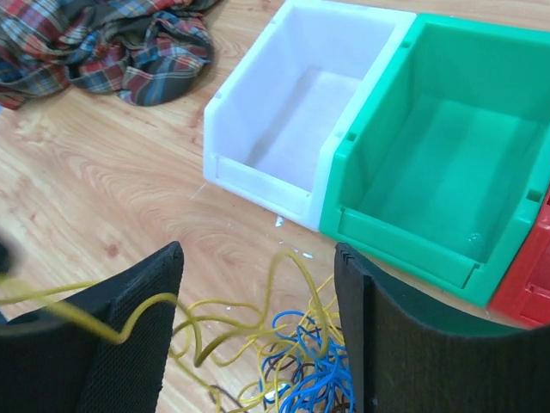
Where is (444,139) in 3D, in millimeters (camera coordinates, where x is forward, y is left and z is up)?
(316, -146, 57)

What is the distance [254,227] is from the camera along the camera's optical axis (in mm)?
334

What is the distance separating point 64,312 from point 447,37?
30.3 centimetres

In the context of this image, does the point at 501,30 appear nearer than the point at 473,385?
No

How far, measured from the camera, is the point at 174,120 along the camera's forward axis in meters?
0.42

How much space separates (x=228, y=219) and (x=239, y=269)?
0.05 metres

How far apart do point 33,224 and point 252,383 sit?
31.4 centimetres

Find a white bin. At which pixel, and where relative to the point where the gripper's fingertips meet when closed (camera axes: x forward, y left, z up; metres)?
(300, 103), offset (0.231, -0.032, 0.124)

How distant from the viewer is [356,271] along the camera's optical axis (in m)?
0.11

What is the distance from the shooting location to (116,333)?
85 millimetres

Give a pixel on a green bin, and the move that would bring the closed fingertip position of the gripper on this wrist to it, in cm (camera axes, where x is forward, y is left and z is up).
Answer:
(463, 155), offset (15.6, -16.3, 6.1)

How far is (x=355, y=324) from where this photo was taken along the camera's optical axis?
111mm

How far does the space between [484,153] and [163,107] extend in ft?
1.12

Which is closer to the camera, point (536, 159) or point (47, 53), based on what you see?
point (536, 159)

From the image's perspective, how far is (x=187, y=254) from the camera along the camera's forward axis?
341 mm

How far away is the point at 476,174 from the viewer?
295 mm

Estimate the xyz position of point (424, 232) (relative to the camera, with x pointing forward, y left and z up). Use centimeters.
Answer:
(28.7, -11.6, -2.0)

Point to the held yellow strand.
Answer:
(92,323)

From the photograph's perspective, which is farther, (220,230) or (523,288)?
(220,230)

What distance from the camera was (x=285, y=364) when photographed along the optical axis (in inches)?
10.76
